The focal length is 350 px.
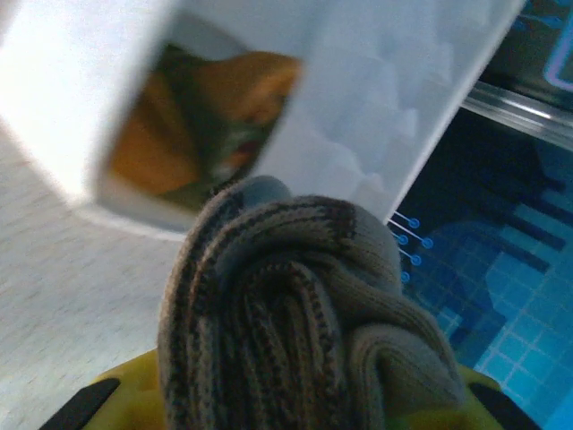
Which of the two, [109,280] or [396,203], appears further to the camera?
[396,203]

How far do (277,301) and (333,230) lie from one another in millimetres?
18

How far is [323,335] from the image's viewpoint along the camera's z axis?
62mm

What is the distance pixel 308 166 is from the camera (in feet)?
0.829

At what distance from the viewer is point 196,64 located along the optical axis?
130mm

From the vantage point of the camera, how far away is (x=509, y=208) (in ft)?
1.910

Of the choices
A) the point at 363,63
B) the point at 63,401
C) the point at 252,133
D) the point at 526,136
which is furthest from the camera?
the point at 526,136

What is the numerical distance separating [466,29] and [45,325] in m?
0.420

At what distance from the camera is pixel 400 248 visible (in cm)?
63.9

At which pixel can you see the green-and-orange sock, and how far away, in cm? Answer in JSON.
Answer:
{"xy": [201, 134], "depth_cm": 13.2}

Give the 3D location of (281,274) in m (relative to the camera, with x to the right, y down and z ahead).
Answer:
(-0.001, 0.012, 0.069)

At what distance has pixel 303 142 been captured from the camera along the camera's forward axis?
0.778ft

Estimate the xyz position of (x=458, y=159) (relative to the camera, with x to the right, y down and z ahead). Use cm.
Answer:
(31.4, -9.9, 63.1)

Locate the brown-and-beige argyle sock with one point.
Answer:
(295,305)

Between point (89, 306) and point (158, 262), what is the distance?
0.202 ft

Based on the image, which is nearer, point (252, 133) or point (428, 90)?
point (252, 133)

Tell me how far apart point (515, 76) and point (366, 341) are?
0.637 m

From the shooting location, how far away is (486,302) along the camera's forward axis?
0.569 meters

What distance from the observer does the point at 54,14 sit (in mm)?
155
